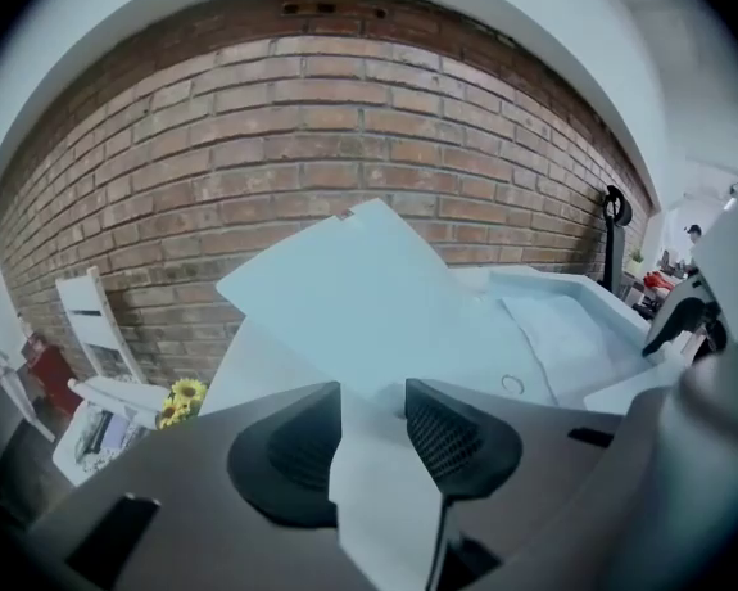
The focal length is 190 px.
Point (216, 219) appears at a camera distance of 33.1 centimeters.
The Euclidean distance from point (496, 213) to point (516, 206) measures 8.8 centimeters.
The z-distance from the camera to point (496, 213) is 45.1 centimeters.
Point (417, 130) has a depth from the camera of 32.6 centimeters.
